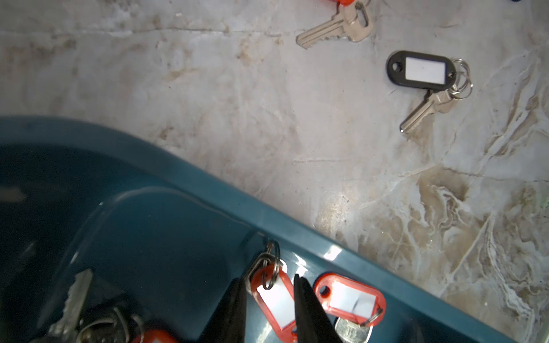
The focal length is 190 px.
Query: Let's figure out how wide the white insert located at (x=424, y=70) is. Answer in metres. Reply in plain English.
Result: The estimated width of the white insert located at (x=424, y=70) is 0.014 metres.
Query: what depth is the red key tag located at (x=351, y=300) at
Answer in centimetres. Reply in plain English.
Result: The z-distance from the camera to the red key tag located at (x=351, y=300) is 11.4 centimetres.
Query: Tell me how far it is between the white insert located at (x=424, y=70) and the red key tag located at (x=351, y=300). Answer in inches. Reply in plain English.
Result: Measured point to point, the white insert located at (x=424, y=70) and the red key tag located at (x=351, y=300) are 5.7 inches apart.
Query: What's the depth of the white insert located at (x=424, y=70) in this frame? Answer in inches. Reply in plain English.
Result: The depth of the white insert located at (x=424, y=70) is 5.0 inches.
